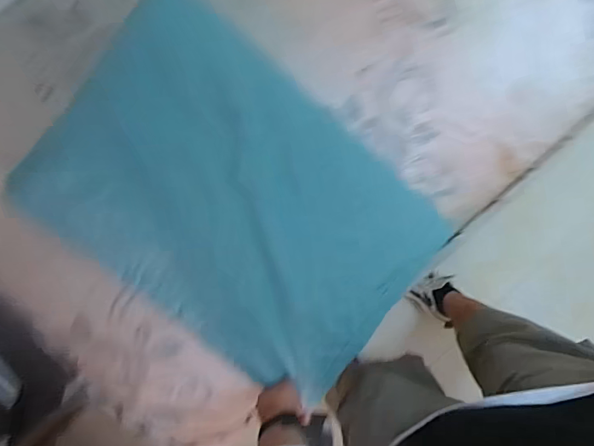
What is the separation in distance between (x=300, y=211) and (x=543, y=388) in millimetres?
468

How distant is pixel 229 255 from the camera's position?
749mm

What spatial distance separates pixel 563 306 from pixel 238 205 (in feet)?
4.178

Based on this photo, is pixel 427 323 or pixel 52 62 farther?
pixel 427 323

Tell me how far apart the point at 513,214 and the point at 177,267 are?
1.117 m

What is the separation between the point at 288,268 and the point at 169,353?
26.2cm

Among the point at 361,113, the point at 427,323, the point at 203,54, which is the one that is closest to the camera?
the point at 203,54

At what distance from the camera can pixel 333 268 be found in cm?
74.7

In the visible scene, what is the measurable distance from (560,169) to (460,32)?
0.785 meters

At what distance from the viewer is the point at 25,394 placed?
861mm

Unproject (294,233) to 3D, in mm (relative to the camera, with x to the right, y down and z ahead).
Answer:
(-4, 18, 733)

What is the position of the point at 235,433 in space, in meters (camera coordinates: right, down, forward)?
(-0.114, 0.392, 0.808)

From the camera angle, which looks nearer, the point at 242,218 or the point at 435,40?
the point at 242,218

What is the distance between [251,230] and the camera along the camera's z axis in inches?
28.95

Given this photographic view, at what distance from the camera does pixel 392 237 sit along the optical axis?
797mm

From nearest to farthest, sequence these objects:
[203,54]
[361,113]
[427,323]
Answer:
1. [203,54]
2. [361,113]
3. [427,323]

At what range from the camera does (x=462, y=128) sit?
86.6 centimetres

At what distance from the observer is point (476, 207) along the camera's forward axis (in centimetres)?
84.9

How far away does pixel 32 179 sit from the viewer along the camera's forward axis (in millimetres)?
669

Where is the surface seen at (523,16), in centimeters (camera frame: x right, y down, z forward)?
(44.6, -40.8, 84.8)

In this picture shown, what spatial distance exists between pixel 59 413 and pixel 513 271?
1.341m

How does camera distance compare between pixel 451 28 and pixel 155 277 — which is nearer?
pixel 155 277

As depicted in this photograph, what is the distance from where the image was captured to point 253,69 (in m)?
0.729
